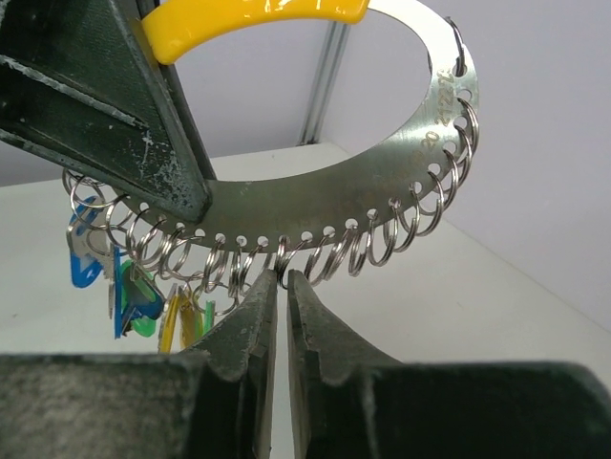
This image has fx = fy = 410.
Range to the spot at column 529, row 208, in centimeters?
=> 62.0 cm
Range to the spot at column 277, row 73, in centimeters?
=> 79.1 cm
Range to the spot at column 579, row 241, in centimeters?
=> 58.3 cm
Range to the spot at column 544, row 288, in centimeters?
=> 62.9 cm
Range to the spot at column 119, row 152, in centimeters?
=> 13.7 cm
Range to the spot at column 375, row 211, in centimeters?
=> 13.7 cm
